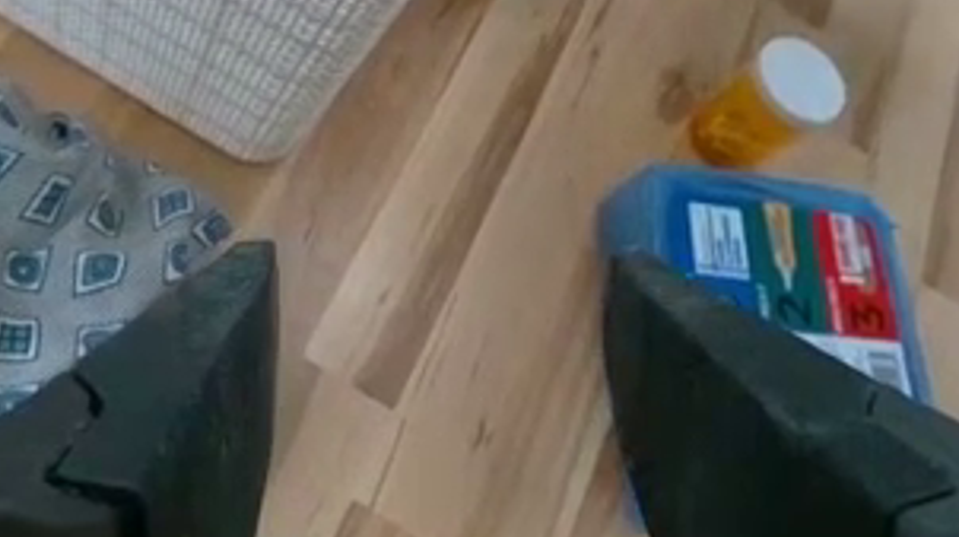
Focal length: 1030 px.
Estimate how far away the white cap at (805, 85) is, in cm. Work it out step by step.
Physical span ≈ 4.6 cm
Edge pixels: (760, 56), (842, 110)
Span in pixels = √((842 - 760)² + (110 - 56)²) = 98 px
Depth = focal length · physical span / span in pixels = 1030 · 4.6 / 98 = 48.3 cm
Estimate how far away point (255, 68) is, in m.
0.37
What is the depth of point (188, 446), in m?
0.07
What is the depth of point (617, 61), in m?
0.54
